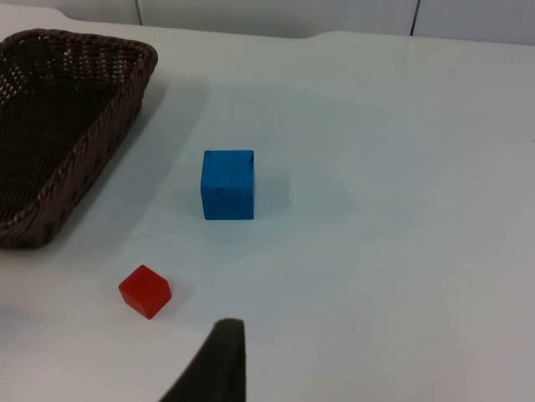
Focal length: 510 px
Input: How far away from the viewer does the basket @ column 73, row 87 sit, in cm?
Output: 63.0 centimetres
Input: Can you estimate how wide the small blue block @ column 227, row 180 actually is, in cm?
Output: 4.9 centimetres
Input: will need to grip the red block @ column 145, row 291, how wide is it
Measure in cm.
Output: 3.9 centimetres
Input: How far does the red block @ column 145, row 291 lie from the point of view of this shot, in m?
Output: 0.426 metres
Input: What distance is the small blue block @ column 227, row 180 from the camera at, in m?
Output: 0.473 metres
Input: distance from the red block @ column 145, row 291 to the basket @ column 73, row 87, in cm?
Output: 32.9 centimetres
